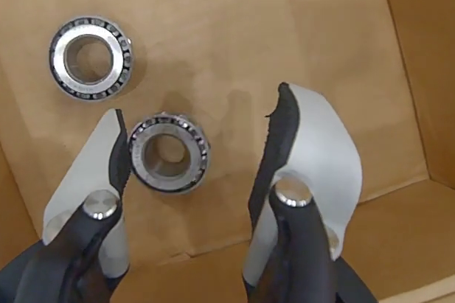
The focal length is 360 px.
Putting the metal bearing at (165, 174) into the spot the small bearing at (83, 77) currently occupies means moving it which way in the image, left or right?
left
Listing the metal bearing at (165, 174) and the small bearing at (83, 77) by position from left to right, someone accidentally reversed the order. Which ended up first, the metal bearing at (165, 174) or the small bearing at (83, 77)?
the metal bearing
